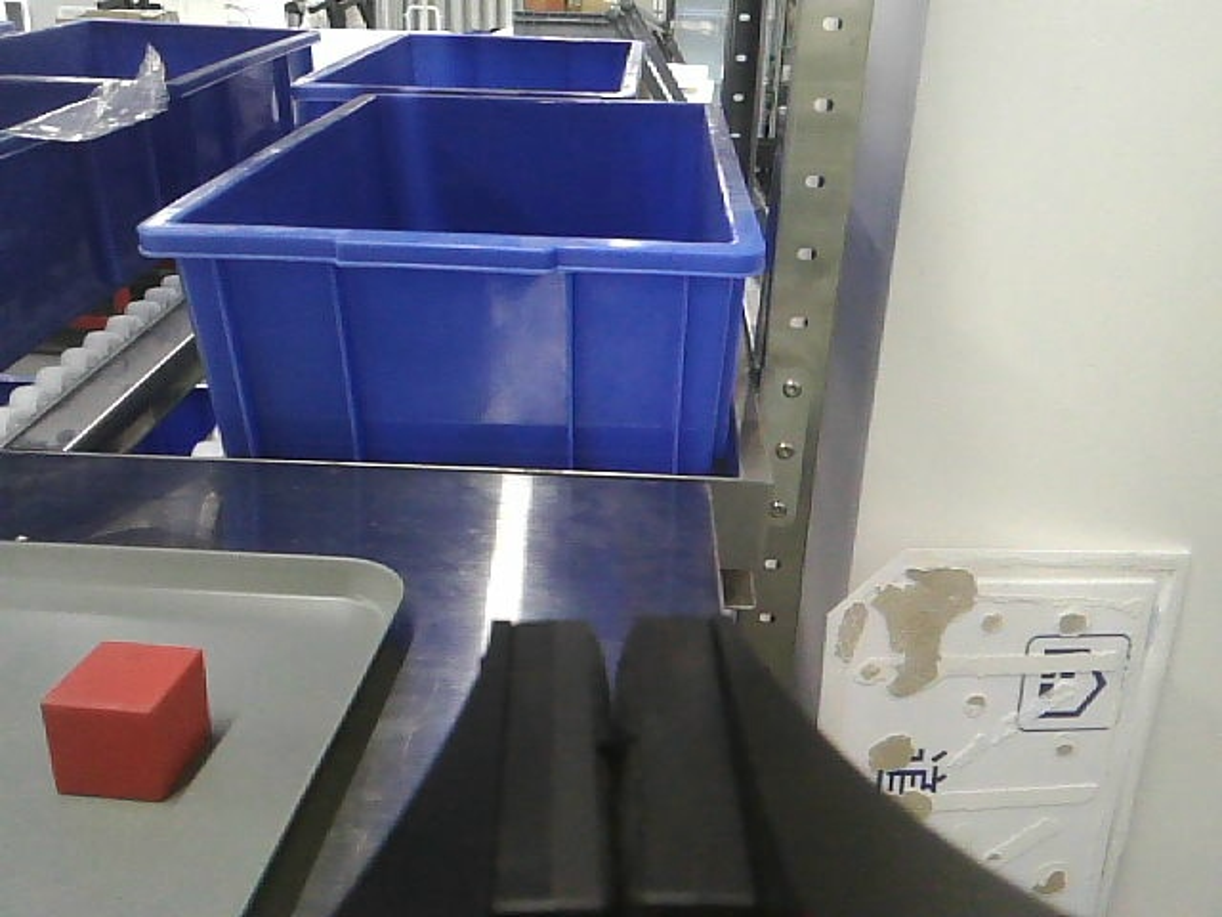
depth check: the red block vs the perforated steel post, which is farther Answer: The perforated steel post, I'd say.
The red block less wide than 3 centimetres? Yes or no? Answer: no
